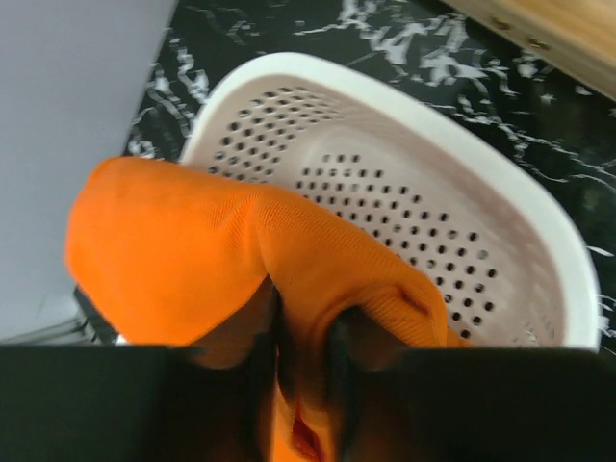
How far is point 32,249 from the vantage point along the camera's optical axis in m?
0.44

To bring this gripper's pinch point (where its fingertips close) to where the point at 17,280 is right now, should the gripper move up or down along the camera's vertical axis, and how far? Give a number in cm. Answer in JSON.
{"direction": "down", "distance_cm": 3.8}

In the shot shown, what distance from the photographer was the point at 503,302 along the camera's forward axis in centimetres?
22.3

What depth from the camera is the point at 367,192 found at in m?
0.26

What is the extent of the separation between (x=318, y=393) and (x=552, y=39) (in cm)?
18.2

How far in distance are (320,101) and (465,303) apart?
0.510 ft

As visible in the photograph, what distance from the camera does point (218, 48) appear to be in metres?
0.34

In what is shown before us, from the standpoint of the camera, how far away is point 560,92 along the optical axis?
0.20 metres

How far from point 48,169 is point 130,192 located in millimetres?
258

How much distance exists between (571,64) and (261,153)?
0.19 metres

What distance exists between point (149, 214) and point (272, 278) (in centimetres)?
10.8

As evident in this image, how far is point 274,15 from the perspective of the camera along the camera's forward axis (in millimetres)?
303

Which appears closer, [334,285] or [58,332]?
[334,285]

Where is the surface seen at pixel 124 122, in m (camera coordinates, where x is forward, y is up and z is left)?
(0.420, 0.126, 0.208)

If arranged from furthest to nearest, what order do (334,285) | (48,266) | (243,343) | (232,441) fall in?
(48,266), (334,285), (243,343), (232,441)

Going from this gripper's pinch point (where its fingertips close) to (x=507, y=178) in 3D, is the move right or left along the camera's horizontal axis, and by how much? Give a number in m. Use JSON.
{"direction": "right", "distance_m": 0.078}

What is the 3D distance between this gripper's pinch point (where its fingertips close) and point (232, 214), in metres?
0.04

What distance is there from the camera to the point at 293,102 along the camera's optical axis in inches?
9.28

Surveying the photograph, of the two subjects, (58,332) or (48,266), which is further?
(58,332)

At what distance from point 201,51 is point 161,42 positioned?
0.216 feet

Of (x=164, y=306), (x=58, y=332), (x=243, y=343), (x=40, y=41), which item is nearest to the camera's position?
(x=243, y=343)

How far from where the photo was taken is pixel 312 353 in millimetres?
100

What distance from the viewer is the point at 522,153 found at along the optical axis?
0.21 meters

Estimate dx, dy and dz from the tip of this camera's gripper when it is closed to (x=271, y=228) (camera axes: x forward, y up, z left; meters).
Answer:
(-0.024, 0.021, 0.011)

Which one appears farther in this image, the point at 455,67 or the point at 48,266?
the point at 48,266

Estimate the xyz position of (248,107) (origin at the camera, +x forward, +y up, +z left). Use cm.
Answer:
(23.7, 8.1, 3.8)

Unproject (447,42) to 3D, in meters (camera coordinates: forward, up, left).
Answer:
(0.232, 0.119, -0.086)
